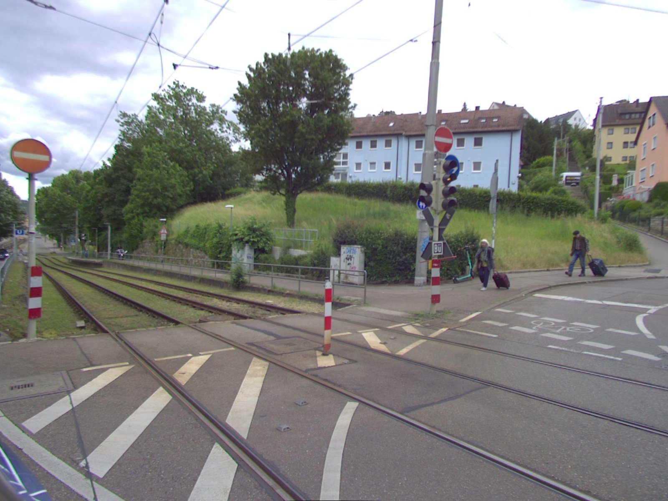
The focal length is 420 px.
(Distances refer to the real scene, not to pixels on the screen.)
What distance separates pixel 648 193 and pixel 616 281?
1540 inches

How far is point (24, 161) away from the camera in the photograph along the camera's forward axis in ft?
25.4

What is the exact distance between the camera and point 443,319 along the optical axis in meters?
9.00

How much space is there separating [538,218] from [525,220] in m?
2.62

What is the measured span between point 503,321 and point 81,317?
10.5 metres

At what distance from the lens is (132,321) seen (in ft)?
33.7

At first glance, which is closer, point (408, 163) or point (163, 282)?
point (163, 282)

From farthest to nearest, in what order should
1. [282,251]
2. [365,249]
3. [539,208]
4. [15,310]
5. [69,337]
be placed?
[539,208]
[282,251]
[365,249]
[15,310]
[69,337]

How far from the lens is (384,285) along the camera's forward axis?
1517 centimetres

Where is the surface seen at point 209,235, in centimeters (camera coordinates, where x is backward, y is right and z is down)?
(-2959, -887, -105)

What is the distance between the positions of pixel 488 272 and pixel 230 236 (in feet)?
57.8

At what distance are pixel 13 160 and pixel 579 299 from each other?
43.8ft

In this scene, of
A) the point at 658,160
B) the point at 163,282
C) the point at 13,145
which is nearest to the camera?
the point at 13,145

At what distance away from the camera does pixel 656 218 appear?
33.7 m

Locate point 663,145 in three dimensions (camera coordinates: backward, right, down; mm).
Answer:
(-41342, 32712, -10174)

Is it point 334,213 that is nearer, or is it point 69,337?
point 69,337

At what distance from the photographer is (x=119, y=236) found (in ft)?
188

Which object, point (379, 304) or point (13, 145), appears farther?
point (379, 304)

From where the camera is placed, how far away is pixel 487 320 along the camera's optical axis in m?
8.67

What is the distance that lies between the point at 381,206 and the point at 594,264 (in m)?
21.6

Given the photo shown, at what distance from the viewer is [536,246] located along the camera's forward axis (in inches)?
870

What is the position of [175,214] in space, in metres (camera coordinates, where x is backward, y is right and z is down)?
(-50.82, -19.34, -4.23)

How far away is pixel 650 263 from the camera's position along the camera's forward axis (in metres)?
19.8
